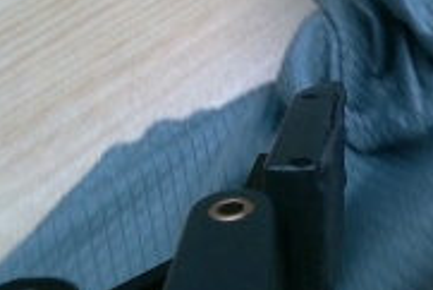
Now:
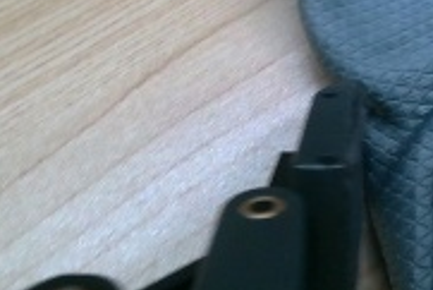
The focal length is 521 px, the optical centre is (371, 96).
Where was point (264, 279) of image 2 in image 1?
on the gripper
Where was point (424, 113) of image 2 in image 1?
moved
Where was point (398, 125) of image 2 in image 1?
moved
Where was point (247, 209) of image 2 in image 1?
on the gripper
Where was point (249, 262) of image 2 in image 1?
on the gripper
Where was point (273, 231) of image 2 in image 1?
on the gripper
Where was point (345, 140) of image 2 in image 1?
on the gripper
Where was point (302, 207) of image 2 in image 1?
on the gripper
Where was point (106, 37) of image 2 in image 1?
out of view
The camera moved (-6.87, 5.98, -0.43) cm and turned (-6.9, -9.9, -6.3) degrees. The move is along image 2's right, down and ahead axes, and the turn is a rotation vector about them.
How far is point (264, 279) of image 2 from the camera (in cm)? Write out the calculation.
Match in image 1: it moves with the camera, so can't triangulate
Estimated depth ≈ 5.6 cm
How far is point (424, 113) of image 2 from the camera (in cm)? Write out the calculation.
Match in image 1: it moved, so can't triangulate
Estimated depth ≈ 9.5 cm
